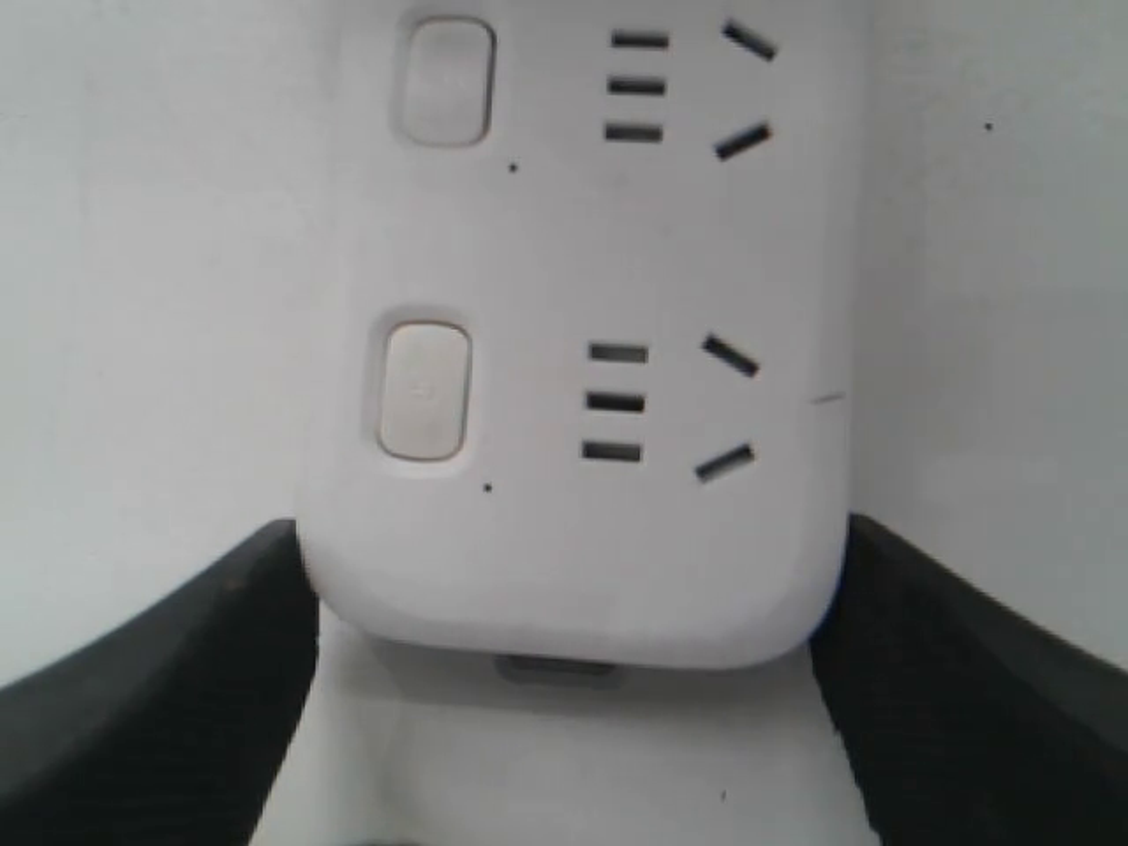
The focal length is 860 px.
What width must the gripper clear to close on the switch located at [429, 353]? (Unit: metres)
0.011
